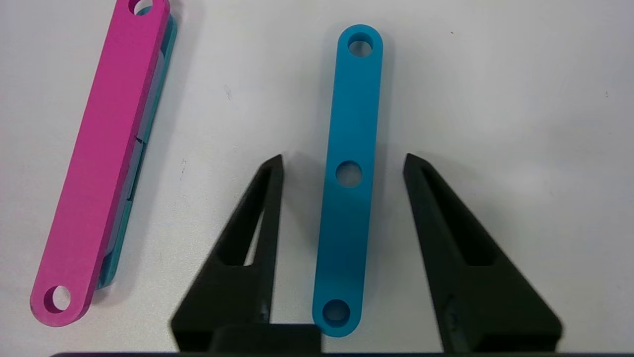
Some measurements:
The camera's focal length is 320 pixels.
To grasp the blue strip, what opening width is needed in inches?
0.7 inches

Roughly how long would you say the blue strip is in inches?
4.4 inches

